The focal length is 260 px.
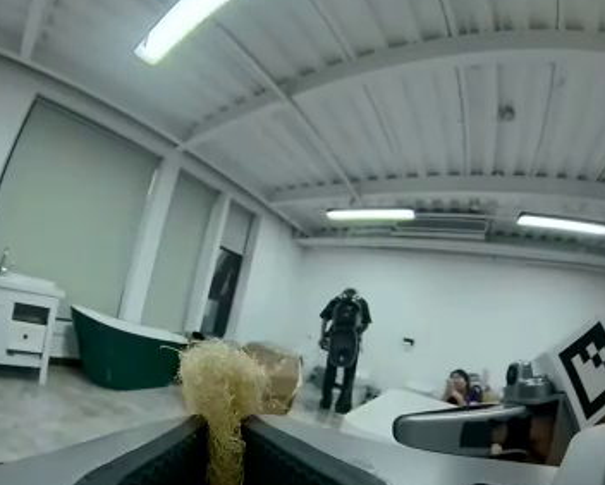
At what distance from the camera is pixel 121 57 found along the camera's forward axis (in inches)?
69.04

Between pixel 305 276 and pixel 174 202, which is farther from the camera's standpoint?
pixel 305 276

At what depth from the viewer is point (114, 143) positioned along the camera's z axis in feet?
7.711

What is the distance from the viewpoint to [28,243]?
1.527m

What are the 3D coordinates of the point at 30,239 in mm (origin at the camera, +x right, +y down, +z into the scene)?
(-2401, -141, 1544)

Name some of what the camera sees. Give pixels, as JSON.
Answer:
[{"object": "scrubber", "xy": [220, 386]}]

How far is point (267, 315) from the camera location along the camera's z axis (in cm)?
434.8

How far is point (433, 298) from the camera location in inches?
161.26

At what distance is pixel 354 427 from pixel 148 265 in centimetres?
254.2

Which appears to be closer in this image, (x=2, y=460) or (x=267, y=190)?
(x=2, y=460)

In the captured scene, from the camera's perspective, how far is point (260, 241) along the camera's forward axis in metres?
4.222

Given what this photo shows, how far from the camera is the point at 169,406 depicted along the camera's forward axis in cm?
170.6

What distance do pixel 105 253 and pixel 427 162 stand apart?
3.634 metres

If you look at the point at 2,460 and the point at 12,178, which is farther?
the point at 12,178

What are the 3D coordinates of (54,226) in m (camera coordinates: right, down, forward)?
(-2.288, -0.264, 1.760)

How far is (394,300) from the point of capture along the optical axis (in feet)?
14.272

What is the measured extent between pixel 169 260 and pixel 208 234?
28.53 inches

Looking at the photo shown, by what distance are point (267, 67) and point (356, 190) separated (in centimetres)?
196.6
